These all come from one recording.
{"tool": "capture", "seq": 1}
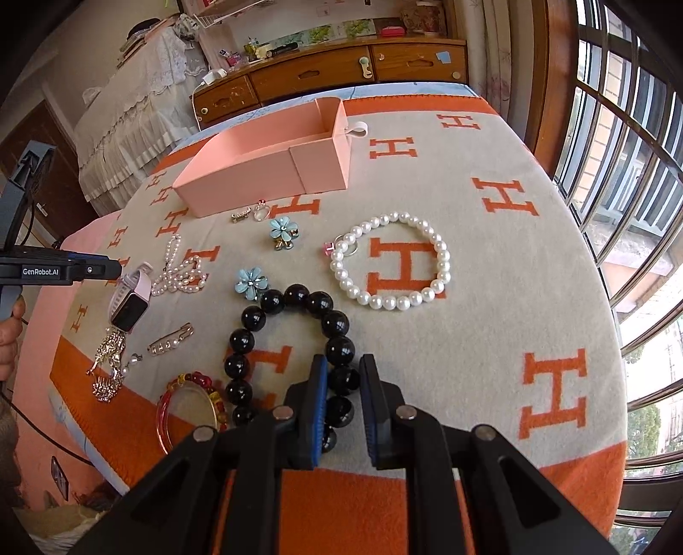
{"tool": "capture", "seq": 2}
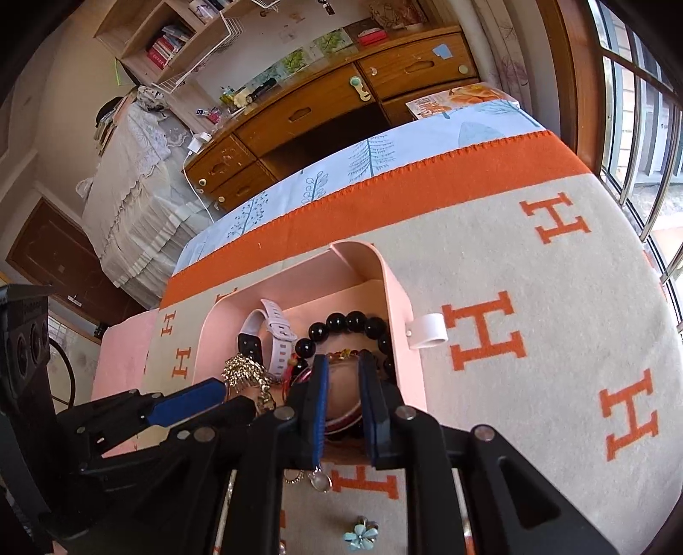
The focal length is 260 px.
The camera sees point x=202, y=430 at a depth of 65 mm.
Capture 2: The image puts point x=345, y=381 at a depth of 170 mm.
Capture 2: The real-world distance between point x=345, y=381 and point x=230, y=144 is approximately 986 mm.
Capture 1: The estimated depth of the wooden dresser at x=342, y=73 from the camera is 709 mm.
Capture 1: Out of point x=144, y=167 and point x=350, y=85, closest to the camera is point x=350, y=85.
